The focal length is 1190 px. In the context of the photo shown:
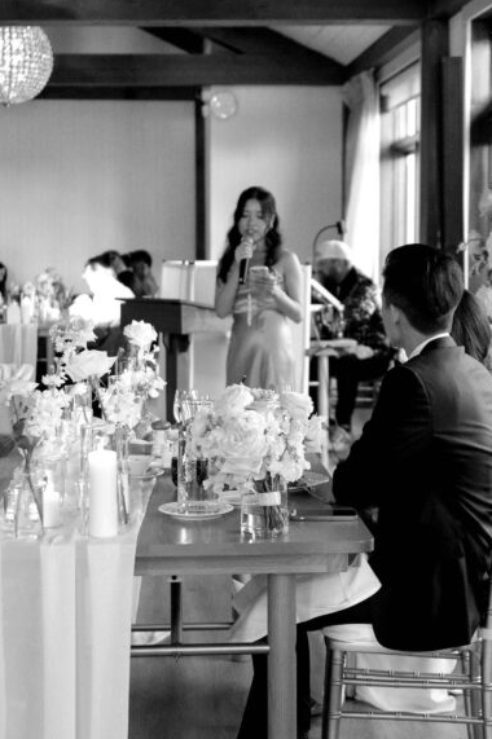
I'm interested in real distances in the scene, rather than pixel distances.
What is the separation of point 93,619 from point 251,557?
341 mm

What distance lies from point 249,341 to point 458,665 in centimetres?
249

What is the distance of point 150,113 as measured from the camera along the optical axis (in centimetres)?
1299

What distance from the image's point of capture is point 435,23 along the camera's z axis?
24.6 ft

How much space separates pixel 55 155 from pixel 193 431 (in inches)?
421

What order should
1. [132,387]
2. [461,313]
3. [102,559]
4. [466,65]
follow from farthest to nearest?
1. [466,65]
2. [461,313]
3. [132,387]
4. [102,559]

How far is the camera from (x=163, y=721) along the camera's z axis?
350cm

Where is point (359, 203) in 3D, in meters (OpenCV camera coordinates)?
(0.99, -1.45, 10.30)

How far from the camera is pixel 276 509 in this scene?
2.59 m

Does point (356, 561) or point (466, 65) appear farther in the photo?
point (466, 65)

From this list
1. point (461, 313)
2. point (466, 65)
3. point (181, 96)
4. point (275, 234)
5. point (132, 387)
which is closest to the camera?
point (132, 387)

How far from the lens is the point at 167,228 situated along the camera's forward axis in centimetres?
1315

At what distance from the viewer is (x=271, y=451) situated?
2.63 m

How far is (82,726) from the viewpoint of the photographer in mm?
2437

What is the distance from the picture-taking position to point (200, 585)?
483 cm

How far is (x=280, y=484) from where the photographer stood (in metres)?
2.63

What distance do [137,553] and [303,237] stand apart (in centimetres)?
947

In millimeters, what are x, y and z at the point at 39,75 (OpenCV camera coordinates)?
(-1436, -2045, 8229)

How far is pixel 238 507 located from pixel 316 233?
9.03m

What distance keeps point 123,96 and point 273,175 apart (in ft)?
7.25

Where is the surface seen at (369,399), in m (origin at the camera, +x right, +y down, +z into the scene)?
(0.88, 0.21, 8.44)

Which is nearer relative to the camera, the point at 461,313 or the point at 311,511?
the point at 311,511

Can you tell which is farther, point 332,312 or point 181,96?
point 181,96
